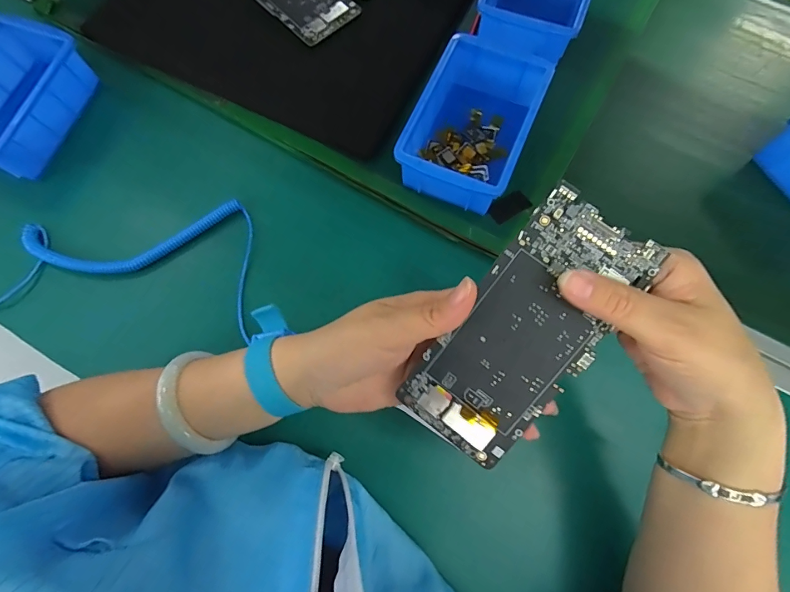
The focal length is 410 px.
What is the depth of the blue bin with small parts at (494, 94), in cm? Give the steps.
Opposite edges: (500, 48), (437, 198)
Physical size ≈ 15.2 cm
Apparent size = √((500 − 437)² + (198 − 48)²) = 163 px
Depth = focal length × physical size ÷ apparent size = 410 × 15.2 ÷ 163 = 38.2 cm
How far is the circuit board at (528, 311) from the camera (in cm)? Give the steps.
Opposite edges: (611, 225), (447, 441)
Physical size ≈ 15.4 cm
Apparent size = √((611 − 447)² + (441 − 225)²) = 271 px
Depth = focal length × physical size ÷ apparent size = 410 × 15.4 ÷ 271 = 23.3 cm
